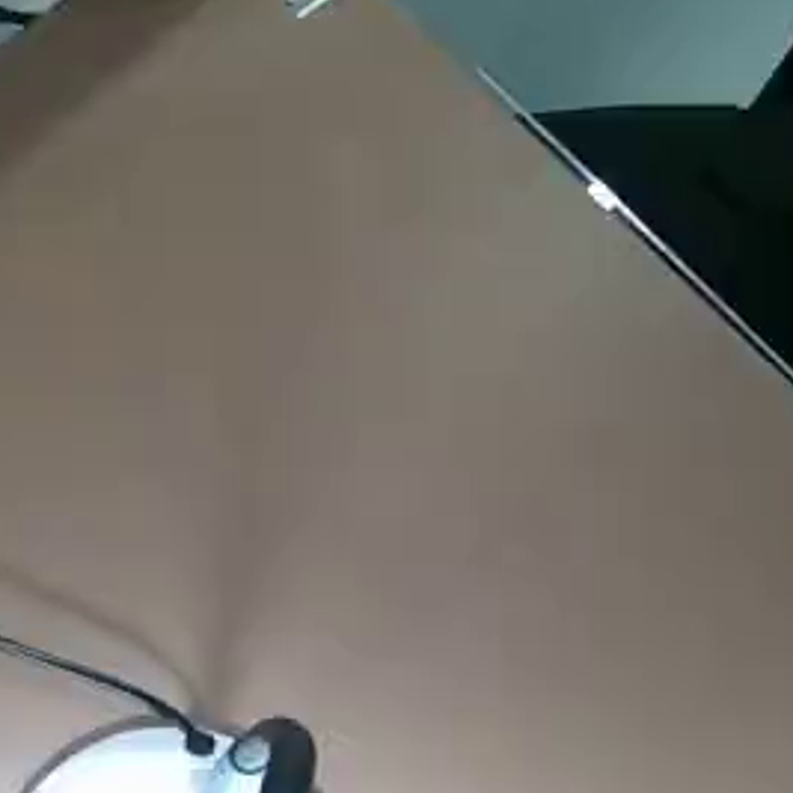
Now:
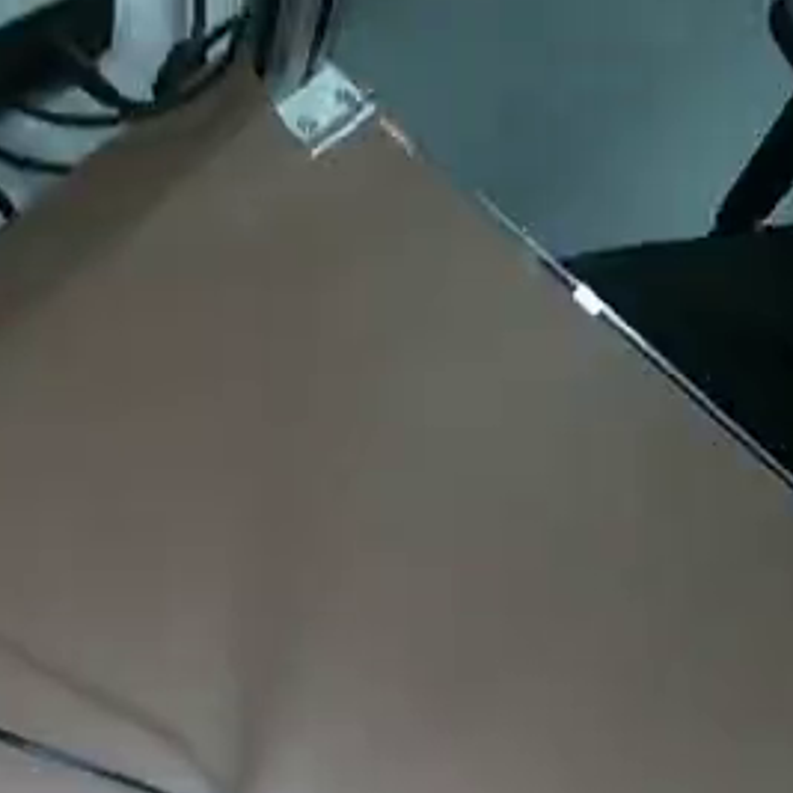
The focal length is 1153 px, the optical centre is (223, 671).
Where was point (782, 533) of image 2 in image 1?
[787, 432]
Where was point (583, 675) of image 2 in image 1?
[578, 577]
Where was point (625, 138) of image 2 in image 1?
[614, 47]
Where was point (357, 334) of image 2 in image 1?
[345, 209]
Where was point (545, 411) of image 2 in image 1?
[542, 297]
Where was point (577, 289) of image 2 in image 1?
[579, 168]
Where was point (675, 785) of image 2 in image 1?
[672, 693]
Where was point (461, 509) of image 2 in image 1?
[453, 399]
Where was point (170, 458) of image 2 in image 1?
[143, 338]
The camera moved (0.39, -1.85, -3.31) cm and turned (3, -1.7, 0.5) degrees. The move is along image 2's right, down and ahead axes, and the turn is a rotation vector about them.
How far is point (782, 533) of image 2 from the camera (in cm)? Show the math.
Same point in image 1: (787, 432)
Lens distortion: small
Without the rotation = (787, 432) rotated by (-3, 1.7, -0.5) degrees = (822, 486)
Shift in y = 486 − 533 = -47 px
Pixels from centre = 486 − 671 = -185 px
Depth = (focal length × move down − pixels from centre × move ahead) ÷ shift = (1153 × (-1.85) − (-185) × (-3.31)) ÷ (-47) = (-2133.05 − 612.35) ÷ (-47) = -2745.4 ÷ (-47) = 58.4 cm
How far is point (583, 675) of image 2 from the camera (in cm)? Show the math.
Same point in image 1: (578, 577)
Lens distortion: small
Without the rotation = (578, 577) rotated by (-3, 1.7, -0.5) degrees = (614, 634)
Shift in y = 634 − 675 = -41 px
Pixels from centre = 634 − 671 = -37 px
Depth = (focal length × move down − pixels from centre × move ahead) ÷ shift = (1153 × (-1.85) − (-37) × (-3.31)) ÷ (-41) = (-2133.05 − 122.47) ÷ (-41) = -2255.52 ÷ (-41) = 55.0 cm
